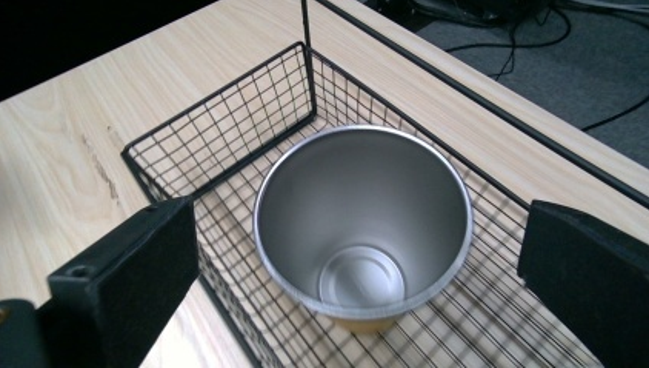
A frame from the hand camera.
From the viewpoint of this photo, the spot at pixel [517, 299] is 8.5 in away.
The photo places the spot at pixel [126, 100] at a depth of 13.5 in.
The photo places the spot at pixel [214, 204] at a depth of 10.6 in.
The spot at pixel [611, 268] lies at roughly 2.5 in from the camera.
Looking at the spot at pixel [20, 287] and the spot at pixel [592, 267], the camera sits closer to the spot at pixel [592, 267].
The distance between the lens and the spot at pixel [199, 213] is 10.5 in.
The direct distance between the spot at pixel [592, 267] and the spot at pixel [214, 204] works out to 9.8 in.
